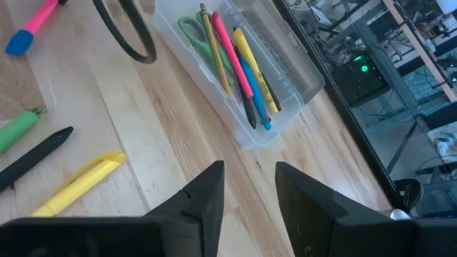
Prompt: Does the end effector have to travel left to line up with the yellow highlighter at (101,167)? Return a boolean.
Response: True

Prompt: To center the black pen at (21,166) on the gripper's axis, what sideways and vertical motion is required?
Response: Left by 0.151 m, down by 0.022 m.

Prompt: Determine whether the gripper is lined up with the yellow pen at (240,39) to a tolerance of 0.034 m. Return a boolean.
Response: False

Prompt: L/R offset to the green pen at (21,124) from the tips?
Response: Left by 0.159 m.

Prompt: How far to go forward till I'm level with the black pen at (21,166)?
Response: 0.041 m.

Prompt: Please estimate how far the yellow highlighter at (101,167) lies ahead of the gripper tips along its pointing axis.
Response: 0.064 m.

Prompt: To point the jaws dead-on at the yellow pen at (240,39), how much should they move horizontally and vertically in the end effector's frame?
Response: Right by 0.005 m, up by 0.061 m.

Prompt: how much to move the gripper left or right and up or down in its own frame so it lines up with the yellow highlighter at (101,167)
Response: Left by 0.111 m, down by 0.035 m.

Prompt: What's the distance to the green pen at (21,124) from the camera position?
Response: 0.164 m.

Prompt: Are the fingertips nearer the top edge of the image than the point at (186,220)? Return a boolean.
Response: True.

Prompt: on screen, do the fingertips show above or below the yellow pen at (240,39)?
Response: Below.

